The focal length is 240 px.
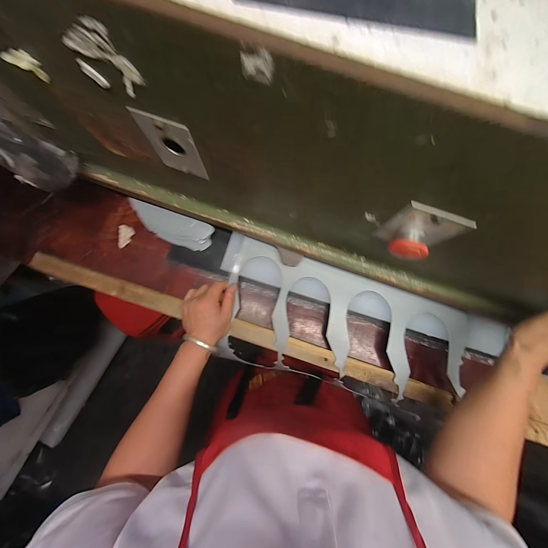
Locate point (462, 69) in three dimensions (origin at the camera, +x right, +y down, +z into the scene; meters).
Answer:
(0.107, -0.116, 0.137)

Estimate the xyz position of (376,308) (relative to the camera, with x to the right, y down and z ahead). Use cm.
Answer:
(18.5, 6.3, 43.7)

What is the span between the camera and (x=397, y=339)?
1.402 ft

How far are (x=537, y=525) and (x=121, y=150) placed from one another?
1632 millimetres

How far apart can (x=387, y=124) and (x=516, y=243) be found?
399mm

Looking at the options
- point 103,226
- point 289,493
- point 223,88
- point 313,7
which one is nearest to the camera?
point 313,7

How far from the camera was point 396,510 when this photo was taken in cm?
21.0

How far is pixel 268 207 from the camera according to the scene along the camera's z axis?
15.17 inches

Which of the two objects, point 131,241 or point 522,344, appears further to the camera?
point 131,241

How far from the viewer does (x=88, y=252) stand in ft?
1.537

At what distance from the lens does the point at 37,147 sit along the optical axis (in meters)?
0.328

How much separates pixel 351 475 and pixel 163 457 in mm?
251

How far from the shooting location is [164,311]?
1.426ft

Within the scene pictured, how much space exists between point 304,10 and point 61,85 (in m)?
0.244

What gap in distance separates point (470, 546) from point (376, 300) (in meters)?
0.299

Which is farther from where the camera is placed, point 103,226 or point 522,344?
point 103,226

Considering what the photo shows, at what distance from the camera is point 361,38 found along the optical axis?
139 millimetres

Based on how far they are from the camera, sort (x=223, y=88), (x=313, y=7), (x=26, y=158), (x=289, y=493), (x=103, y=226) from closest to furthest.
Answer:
(x=313, y=7) < (x=223, y=88) < (x=289, y=493) < (x=26, y=158) < (x=103, y=226)

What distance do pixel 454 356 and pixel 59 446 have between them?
66.92 inches

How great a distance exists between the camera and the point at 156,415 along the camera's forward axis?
1.114ft

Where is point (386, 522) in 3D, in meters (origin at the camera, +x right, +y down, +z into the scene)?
(0.094, 0.208, 0.202)

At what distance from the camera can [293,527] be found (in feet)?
0.627

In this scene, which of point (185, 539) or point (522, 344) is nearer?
point (185, 539)
